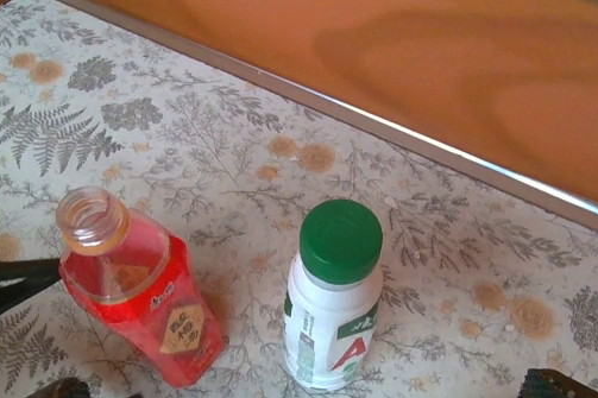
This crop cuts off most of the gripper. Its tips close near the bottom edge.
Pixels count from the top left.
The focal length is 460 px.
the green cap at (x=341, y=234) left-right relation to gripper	right
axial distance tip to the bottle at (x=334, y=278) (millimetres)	118
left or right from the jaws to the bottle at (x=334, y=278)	right
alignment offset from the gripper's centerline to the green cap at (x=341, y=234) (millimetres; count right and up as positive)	18, -24
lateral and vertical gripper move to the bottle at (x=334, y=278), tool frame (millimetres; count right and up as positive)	15, -44
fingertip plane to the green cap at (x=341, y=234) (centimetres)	12.6
